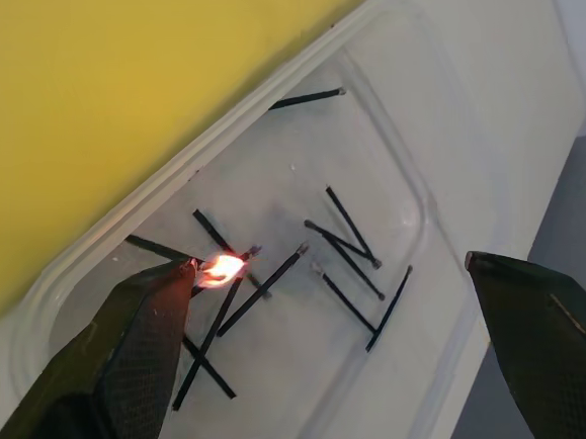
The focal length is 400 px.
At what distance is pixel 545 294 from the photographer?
72mm

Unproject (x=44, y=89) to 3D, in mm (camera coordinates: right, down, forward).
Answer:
(-79, -41, 127)

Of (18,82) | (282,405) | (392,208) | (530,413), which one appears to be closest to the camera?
(530,413)

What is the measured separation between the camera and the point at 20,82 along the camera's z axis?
0.403ft

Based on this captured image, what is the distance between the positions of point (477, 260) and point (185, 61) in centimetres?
12.8

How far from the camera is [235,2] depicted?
0.566ft

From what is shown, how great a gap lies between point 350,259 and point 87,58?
143mm

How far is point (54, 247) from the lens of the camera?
12.5 centimetres

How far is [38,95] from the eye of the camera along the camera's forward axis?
126mm

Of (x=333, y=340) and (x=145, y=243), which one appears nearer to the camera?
(x=145, y=243)

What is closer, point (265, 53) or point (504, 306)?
point (504, 306)

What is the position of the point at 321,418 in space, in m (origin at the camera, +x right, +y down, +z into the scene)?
(0.013, 0.095, 0.185)

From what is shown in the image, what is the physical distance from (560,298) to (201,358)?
0.396 feet

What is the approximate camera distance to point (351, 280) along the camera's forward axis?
0.20m

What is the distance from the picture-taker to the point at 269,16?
0.601 feet

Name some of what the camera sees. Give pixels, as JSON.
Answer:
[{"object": "small flame", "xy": [222, 270]}]

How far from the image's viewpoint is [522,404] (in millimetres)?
78

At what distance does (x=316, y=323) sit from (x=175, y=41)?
136 mm
